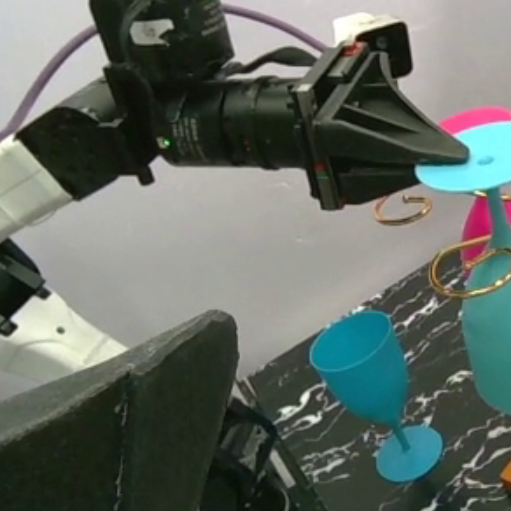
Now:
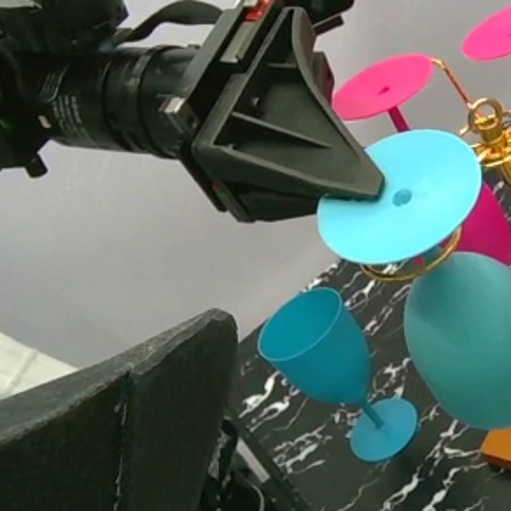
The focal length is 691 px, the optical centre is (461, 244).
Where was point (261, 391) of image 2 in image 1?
[296, 402]
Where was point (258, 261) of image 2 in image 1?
[309, 282]
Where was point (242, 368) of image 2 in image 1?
[280, 379]
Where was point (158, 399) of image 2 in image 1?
on the gripper
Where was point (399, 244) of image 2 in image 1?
moved
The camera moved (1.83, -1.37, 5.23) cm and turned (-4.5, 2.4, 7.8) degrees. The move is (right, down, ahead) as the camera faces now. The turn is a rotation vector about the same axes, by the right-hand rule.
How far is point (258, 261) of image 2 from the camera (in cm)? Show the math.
Same point in image 1: (309, 282)
Lens distortion: small
With the camera's turn undone = (309, 282) rotated by (4.5, -2.4, -7.8) degrees = (282, 250)
Disparity in x = 282 − 258 = 24 px
Pixels from centre = 282 − 461 = -179 px
Depth = (focal length × move right − pixels from centre × move ahead) ÷ disparity = (691 × 1.83 − (-179) × 5.23) ÷ 24 = (1264.53 − (-936.17)) ÷ 24 = 2200.7 ÷ 24 = 91.7 cm
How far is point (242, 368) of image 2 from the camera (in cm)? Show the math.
Same point in image 1: (280, 379)
Lens distortion: small
With the camera's turn undone = (280, 379) rotated by (4.5, -2.4, -7.8) degrees = (268, 350)
Disparity in x = 268 − 242 = 26 px
Pixels from centre = 268 − 461 = -193 px
Depth = (focal length × move right − pixels from centre × move ahead) ÷ disparity = (691 × 1.83 − (-193) × 5.23) ÷ 26 = (1264.53 − (-1009.39)) ÷ 26 = 2273.92 ÷ 26 = 87.5 cm
